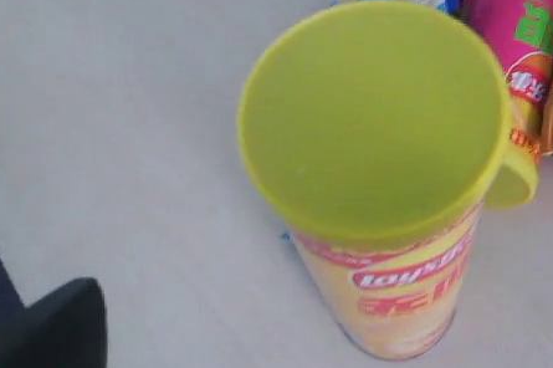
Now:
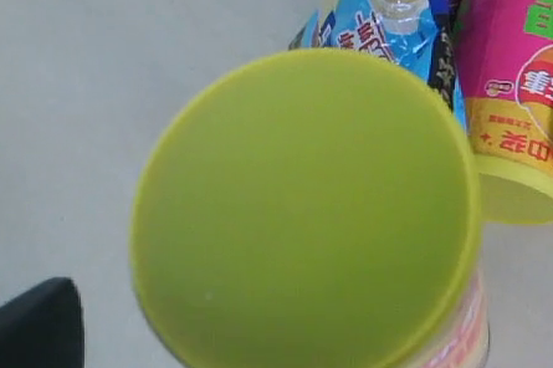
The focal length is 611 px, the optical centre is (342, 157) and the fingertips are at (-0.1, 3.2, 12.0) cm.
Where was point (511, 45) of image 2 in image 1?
[503, 48]
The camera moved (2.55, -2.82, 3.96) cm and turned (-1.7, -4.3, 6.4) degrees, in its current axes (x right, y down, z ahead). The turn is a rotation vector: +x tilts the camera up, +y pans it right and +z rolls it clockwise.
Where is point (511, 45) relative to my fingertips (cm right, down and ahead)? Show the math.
In image 1: (503, 48)
Lens distortion: small
With the camera's turn undone = (503, 48) rotated by (1.7, 4.3, -6.4) degrees = (540, 6)
Shift in y = 6 - 45 = -39 px
Pixels from centre = 6 - 157 = -151 px
Depth = (focal length × move down - pixels from centre × move ahead) / shift = (611 × (-2.82) - (-151) × 3.96) / (-39) = (-1723.02 - (-597.96)) / (-39) = -1125.06 / (-39) = 28.8 cm
Right of the camera = (x - centre x) × depth / focal length = (511 - 342) × 28.8 / 611 = 8.0 cm
Down from the camera = (y - centre y) × depth / focal length = (45 - 157) × 28.8 / 611 = -5.3 cm
Offset = (right, down, depth) - fingertips = (8.0, -5.3, 28.8) - (-0.1, 3.2, 12.0) = (8.1, -8.5, 16.8) cm
Between the fingers? no
